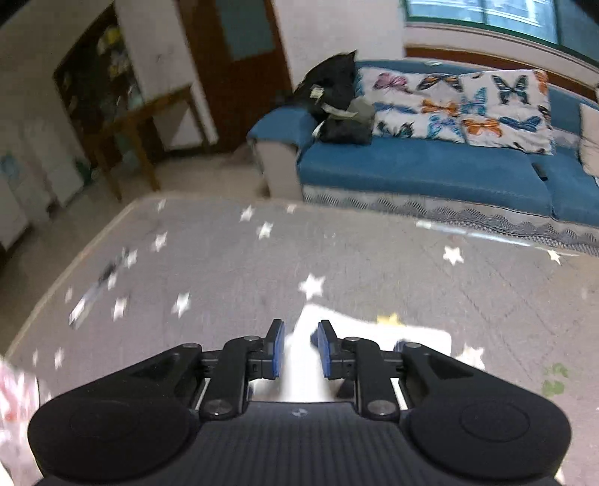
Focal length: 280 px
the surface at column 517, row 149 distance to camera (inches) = 40
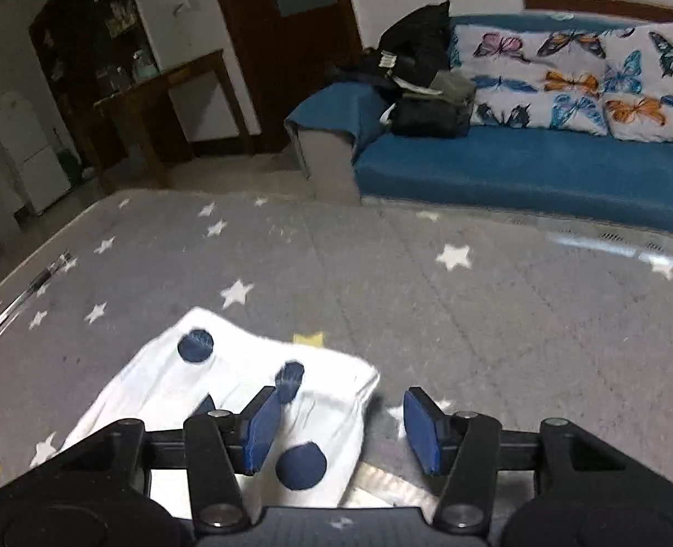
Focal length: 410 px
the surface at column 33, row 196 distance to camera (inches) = 133
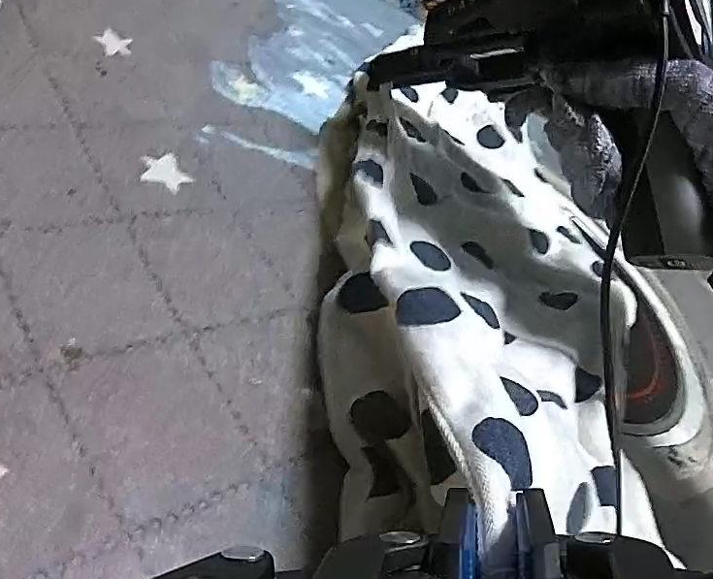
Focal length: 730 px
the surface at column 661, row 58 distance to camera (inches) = 11
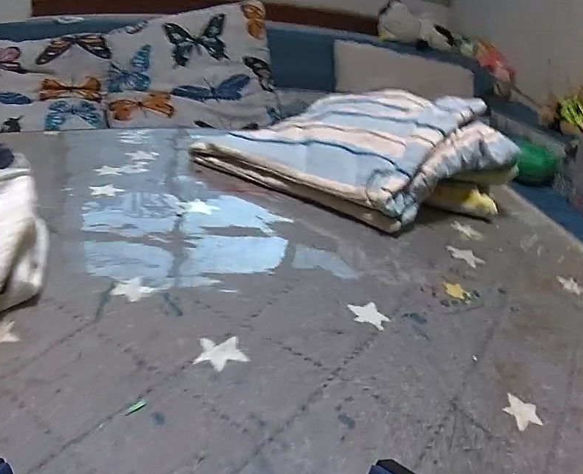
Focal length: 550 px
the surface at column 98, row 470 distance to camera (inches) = 7
